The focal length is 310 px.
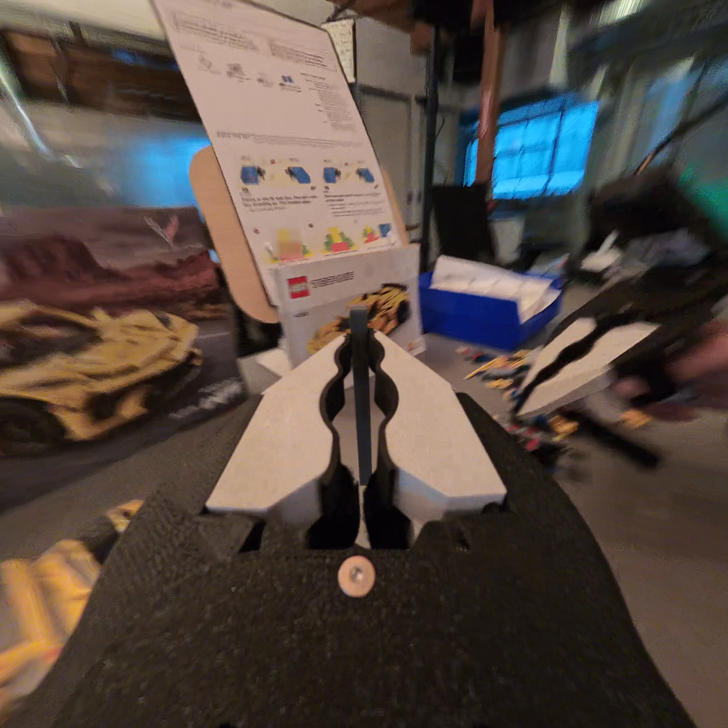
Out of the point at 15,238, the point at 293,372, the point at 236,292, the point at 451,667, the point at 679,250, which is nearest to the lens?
the point at 451,667

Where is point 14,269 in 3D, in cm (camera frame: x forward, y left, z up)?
(26.6, 30.4, 8.2)

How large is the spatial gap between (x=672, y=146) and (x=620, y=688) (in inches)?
269.92

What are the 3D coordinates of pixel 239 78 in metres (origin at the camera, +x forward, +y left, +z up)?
(0.421, 0.171, 0.393)

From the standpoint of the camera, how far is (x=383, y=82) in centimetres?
408.8

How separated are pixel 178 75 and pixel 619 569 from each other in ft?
15.915

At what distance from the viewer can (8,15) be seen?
7.437ft

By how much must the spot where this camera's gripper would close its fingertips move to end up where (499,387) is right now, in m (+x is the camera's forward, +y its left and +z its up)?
(0.302, -0.201, -0.050)

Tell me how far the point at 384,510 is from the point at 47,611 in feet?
0.803

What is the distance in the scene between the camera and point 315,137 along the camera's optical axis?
477 mm

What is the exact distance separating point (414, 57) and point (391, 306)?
5.651 m

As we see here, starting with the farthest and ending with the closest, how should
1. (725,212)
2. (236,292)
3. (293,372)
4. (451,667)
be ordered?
(725,212)
(236,292)
(293,372)
(451,667)

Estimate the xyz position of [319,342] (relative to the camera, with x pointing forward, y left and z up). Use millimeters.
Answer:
(423, 61, 30)

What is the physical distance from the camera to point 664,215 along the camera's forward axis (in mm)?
198

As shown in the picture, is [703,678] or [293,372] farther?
[703,678]

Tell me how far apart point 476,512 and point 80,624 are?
0.070 m

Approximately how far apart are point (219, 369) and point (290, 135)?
35.8 centimetres

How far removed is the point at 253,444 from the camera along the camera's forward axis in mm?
78

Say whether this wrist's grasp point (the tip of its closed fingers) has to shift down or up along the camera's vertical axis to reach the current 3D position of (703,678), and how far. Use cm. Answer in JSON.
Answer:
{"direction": "down", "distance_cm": 19.1}

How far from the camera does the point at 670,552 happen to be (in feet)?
0.766

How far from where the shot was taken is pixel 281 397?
0.094 m

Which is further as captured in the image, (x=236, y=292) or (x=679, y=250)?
(x=236, y=292)

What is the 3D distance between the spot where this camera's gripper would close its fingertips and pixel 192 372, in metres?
0.326

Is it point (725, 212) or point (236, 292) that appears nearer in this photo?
point (236, 292)

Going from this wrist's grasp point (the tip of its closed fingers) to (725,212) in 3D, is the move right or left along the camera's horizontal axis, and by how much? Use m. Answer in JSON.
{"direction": "right", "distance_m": 1.025}

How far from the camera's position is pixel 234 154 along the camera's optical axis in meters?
0.401

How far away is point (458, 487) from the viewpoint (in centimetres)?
6.8
